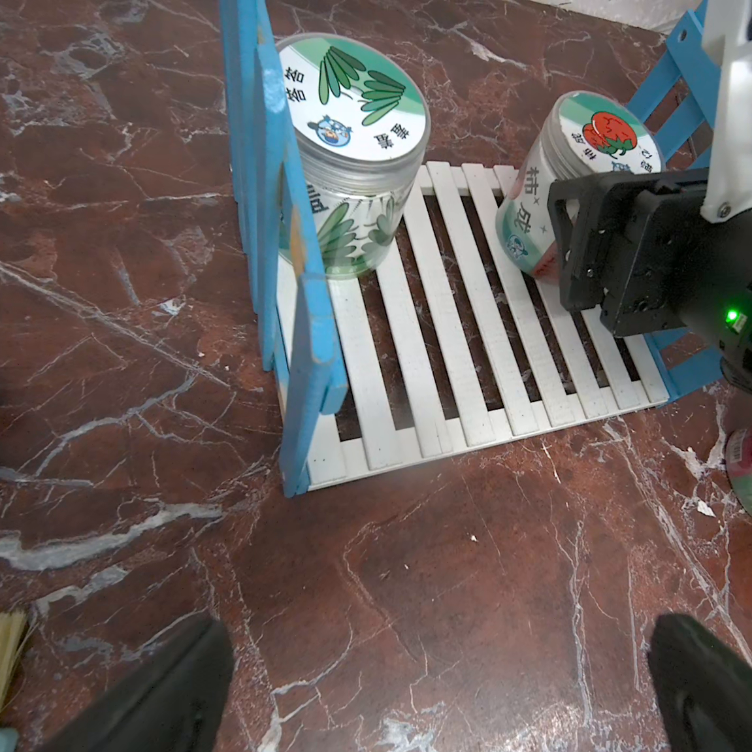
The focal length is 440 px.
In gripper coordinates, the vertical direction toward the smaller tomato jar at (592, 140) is up.
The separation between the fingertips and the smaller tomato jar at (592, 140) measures 0.28m.
